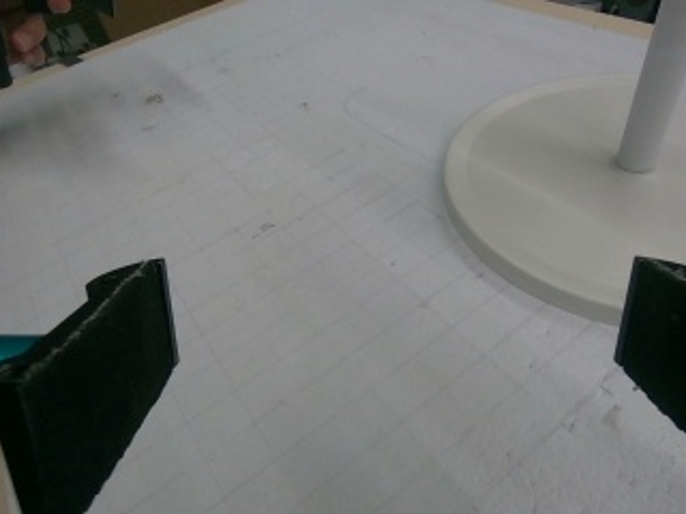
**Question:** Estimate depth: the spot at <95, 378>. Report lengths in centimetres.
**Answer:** That's 6.7cm.

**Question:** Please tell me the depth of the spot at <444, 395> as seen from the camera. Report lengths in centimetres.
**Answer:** Roughly 18.8cm.

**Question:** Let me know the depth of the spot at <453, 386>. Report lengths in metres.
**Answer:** The camera is 0.190m from the spot at <453, 386>.

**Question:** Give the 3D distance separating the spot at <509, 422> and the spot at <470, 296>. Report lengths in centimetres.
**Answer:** My estimate is 6.3cm.

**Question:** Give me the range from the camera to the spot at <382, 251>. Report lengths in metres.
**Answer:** I'd say 0.250m.

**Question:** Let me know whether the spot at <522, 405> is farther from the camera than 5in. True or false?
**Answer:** True

